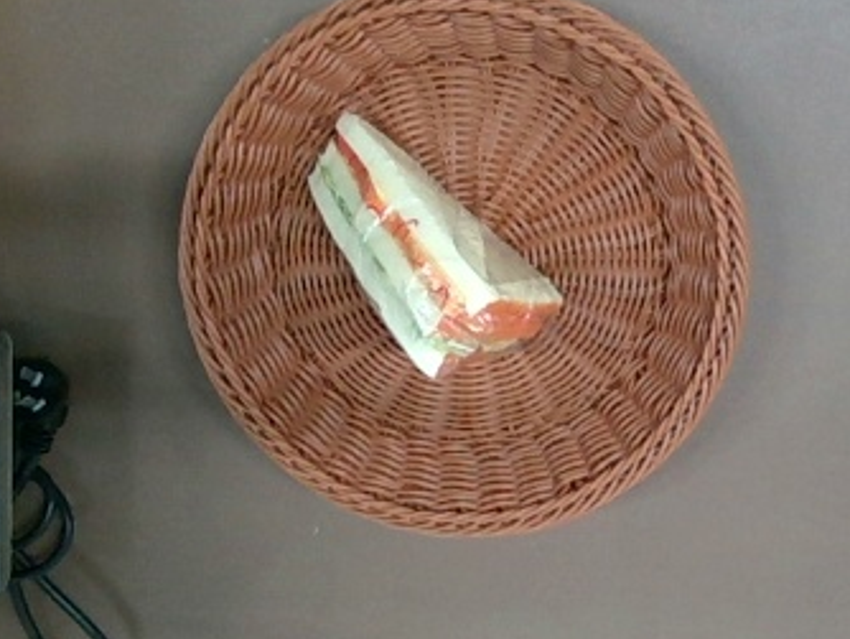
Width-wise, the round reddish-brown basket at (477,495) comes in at 29.2 centimeters.
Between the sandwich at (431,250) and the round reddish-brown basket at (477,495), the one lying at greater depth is the round reddish-brown basket.
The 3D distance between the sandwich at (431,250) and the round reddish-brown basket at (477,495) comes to 17.0 centimeters.
